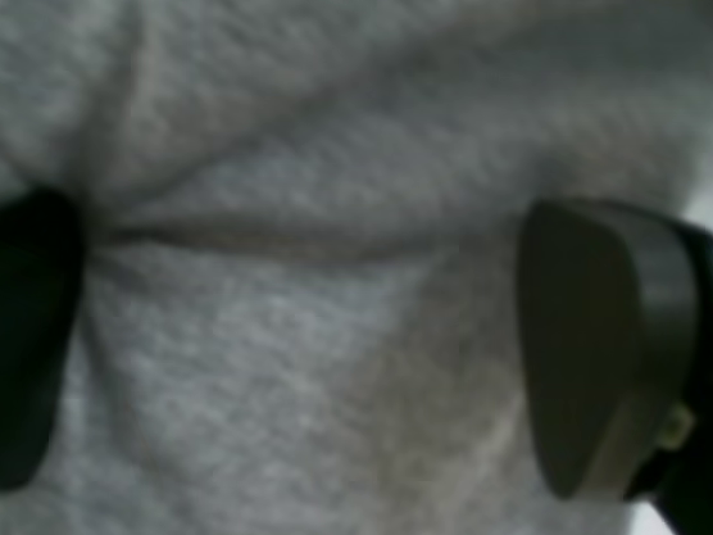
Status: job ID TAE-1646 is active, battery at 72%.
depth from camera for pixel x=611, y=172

~107 mm

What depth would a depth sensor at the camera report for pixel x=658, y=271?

~74 mm

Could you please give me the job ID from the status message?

The job ID is TAE-1646.

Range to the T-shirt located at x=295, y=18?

~98 mm

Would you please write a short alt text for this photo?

A blurry close-up of creased grey fabric between two dark gripper fingers.

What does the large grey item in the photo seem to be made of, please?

It seems to be made of a soft woven or knitted fabric.

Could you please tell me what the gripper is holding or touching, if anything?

It seems to be touching or gripping grey fabric, which is bunched into folds by the finger on the left.

